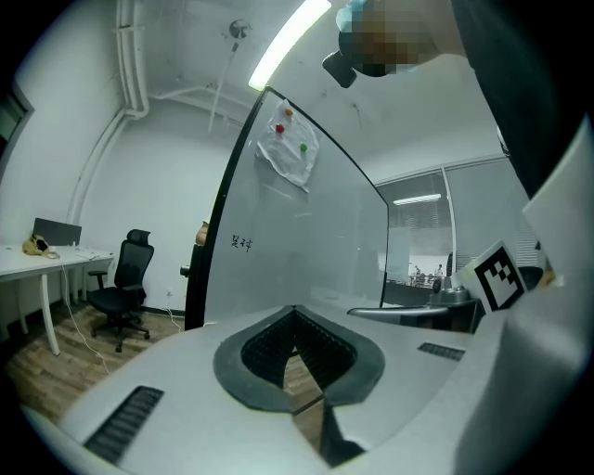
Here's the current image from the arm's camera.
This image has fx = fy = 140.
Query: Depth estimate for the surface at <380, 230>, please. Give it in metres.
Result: About 0.910 m
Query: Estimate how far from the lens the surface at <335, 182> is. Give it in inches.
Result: About 21.7 in
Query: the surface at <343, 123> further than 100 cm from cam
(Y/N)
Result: Y
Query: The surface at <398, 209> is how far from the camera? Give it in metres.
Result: About 1.562 m
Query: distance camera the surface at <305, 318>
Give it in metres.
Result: About 0.089 m
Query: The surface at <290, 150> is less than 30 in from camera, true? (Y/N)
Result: Y
